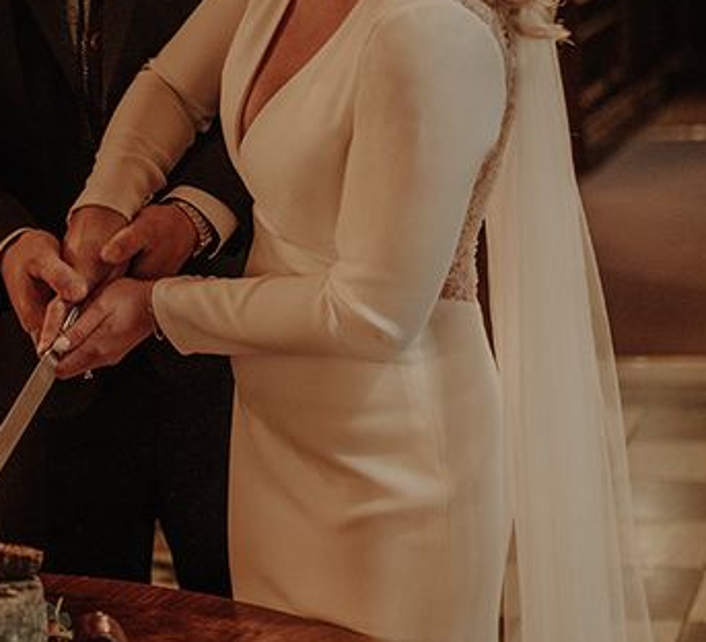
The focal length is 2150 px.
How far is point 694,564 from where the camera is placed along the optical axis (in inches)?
201

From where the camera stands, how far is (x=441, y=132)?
214cm

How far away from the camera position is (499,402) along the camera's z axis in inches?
94.5

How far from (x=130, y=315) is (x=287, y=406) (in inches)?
7.9

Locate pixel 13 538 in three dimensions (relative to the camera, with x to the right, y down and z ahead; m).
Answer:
(-0.47, 0.30, 2.94)

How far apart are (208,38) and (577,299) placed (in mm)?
558

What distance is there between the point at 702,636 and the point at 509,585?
1.60 feet

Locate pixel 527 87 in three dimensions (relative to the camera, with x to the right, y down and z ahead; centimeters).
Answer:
(20, -26, 243)

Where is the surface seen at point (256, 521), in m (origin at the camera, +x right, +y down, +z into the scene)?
(-0.11, 0.22, 2.40)

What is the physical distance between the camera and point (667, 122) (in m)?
12.7

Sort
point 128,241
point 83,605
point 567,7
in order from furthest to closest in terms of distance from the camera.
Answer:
point 567,7, point 128,241, point 83,605

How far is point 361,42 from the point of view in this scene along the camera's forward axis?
2208 mm

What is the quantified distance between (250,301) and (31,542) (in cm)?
81

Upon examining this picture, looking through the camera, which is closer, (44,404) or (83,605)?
(83,605)

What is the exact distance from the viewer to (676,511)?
18.2 feet

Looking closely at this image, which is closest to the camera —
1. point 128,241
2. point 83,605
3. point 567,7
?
point 83,605

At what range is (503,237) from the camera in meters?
2.50

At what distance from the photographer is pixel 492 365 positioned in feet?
7.92

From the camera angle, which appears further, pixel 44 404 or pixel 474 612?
pixel 44 404

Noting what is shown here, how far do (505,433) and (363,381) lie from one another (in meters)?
0.26

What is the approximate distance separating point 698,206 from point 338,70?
7.88m

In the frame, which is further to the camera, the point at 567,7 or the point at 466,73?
the point at 567,7

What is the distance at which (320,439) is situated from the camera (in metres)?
2.33
